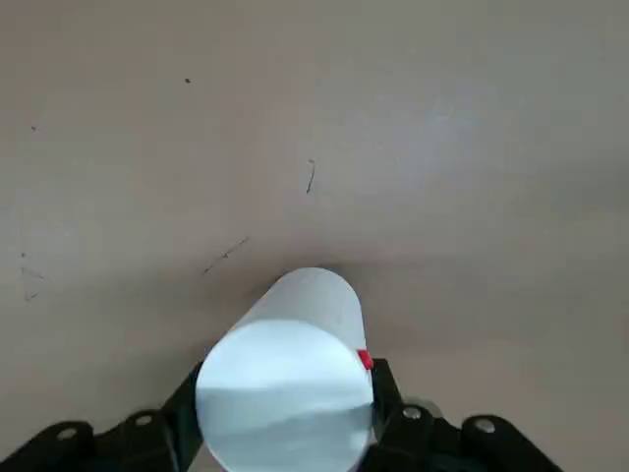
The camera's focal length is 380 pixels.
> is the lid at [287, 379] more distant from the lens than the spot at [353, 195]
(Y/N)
N
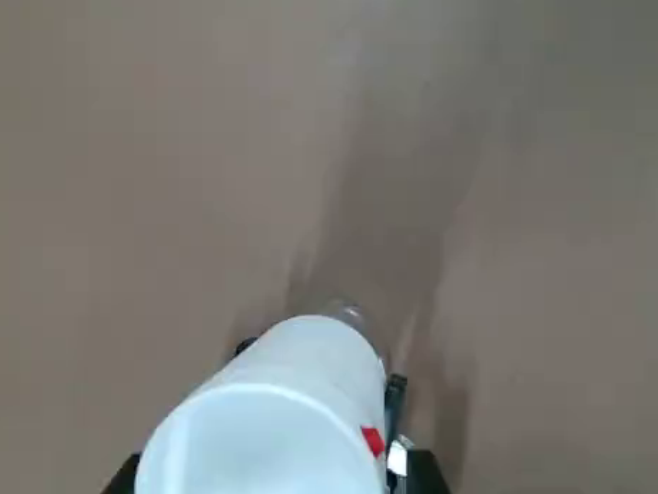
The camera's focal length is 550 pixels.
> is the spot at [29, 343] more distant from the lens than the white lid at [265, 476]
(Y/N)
Y
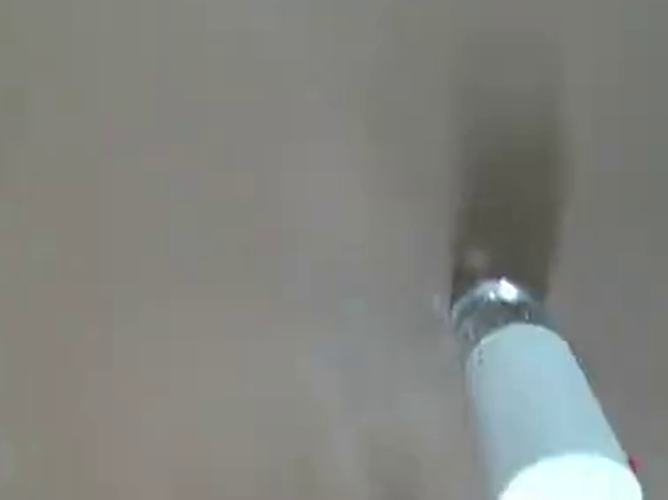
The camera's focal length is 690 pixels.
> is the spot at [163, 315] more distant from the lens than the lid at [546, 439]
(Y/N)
Y
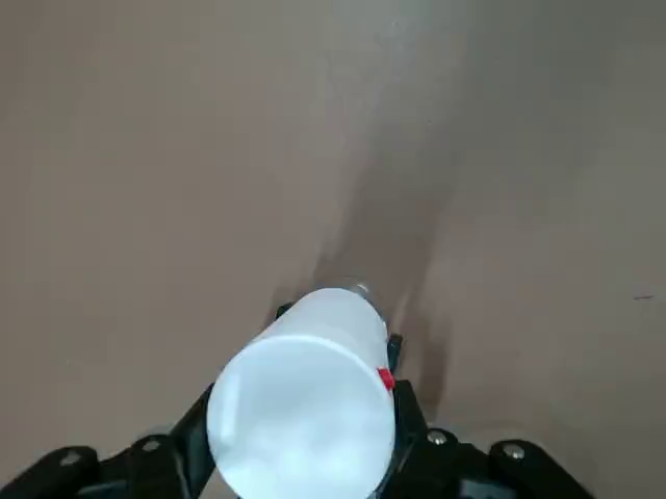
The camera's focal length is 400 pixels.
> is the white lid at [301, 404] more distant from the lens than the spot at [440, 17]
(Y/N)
N
